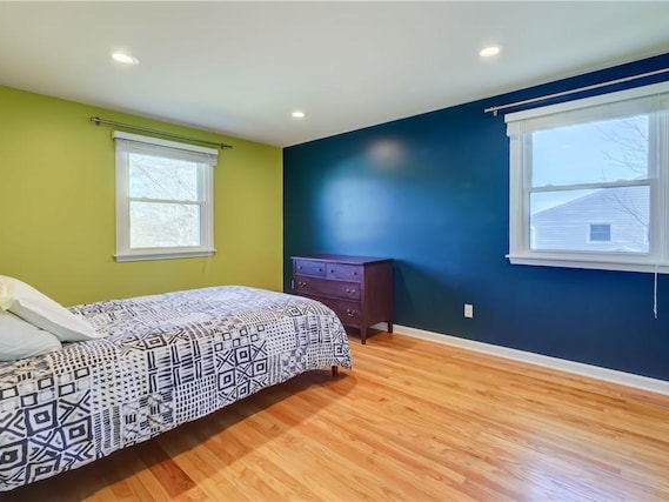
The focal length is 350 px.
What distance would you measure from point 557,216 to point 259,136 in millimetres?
3353

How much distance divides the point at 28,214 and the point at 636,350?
484 centimetres

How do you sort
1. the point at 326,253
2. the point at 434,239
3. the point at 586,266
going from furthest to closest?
the point at 326,253, the point at 434,239, the point at 586,266

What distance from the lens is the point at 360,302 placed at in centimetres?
347

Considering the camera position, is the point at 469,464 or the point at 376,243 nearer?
the point at 469,464

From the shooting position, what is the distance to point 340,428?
6.58 ft

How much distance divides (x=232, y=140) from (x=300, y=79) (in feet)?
6.30

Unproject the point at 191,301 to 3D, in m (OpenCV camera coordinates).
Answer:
(-1.05, 0.37, 2.59)

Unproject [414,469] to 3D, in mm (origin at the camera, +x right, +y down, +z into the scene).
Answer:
(380, 1036, 1653)

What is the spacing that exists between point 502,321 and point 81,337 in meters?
3.05

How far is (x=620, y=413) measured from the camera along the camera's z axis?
2115 millimetres

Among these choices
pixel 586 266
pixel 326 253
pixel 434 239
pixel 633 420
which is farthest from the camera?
pixel 326 253

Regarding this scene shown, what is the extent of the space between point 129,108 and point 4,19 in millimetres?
1421

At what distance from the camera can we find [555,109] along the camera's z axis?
2683 mm

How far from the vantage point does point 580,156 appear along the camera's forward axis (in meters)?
2.68

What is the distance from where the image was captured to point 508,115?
293cm

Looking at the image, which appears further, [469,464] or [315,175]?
[315,175]

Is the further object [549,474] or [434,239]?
[434,239]

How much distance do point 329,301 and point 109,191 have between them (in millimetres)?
2402

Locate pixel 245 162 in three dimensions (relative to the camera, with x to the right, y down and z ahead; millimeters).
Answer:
(-1135, -1126, 4483)

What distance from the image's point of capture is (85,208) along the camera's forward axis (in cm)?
324

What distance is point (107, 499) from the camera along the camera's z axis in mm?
1505

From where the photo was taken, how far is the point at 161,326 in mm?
1971
